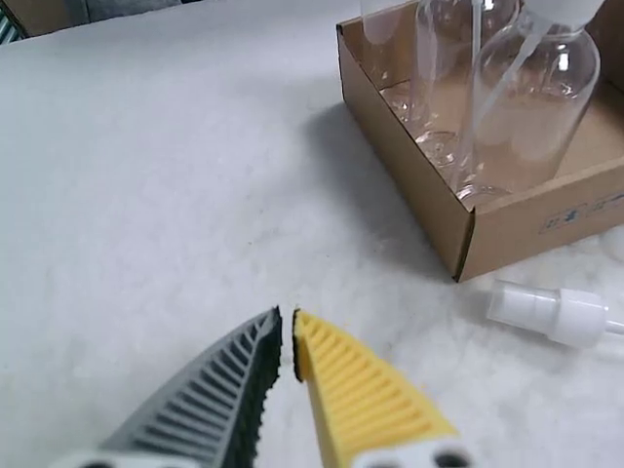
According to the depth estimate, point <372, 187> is two hundred forty-five millimetres from the camera.
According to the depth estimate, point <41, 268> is two hundred forty millimetres from the camera.
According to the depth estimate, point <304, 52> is three hundred thirty millimetres from the camera.
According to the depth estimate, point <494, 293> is one hundred eighty-eight millimetres from the camera.
